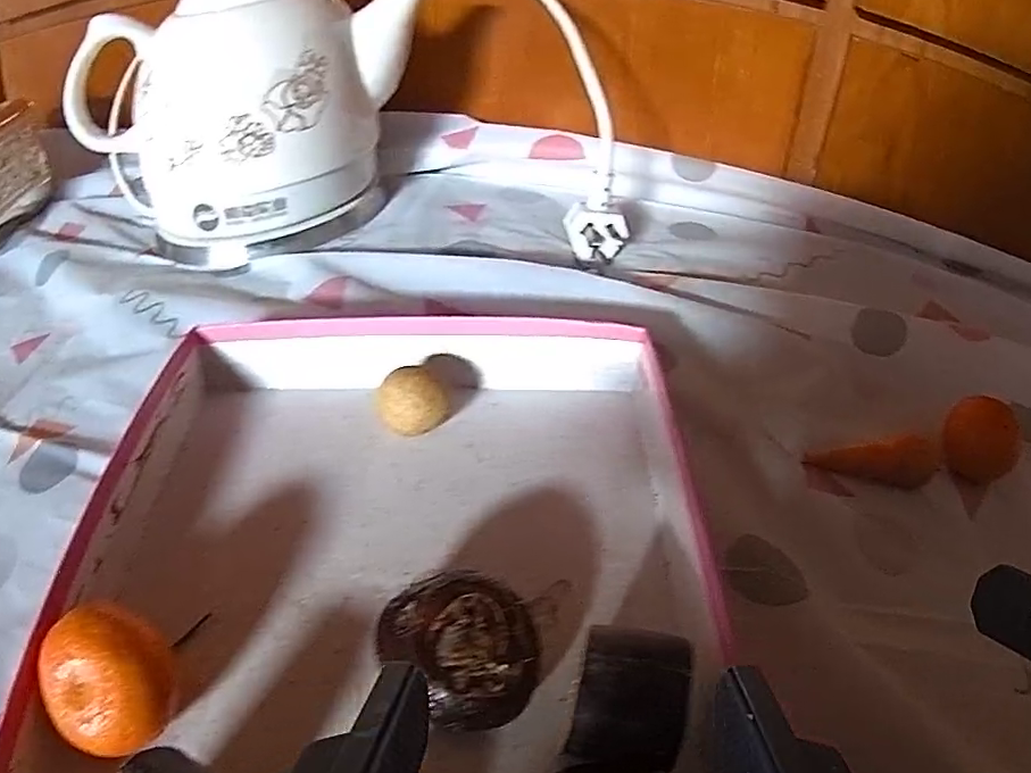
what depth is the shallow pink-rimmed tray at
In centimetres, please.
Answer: Its depth is about 22.6 centimeters.
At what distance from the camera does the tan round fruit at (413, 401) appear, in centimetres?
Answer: 24.1 centimeters or so.
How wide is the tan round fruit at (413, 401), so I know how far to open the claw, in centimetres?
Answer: Around 2.5 centimeters, I'd say.
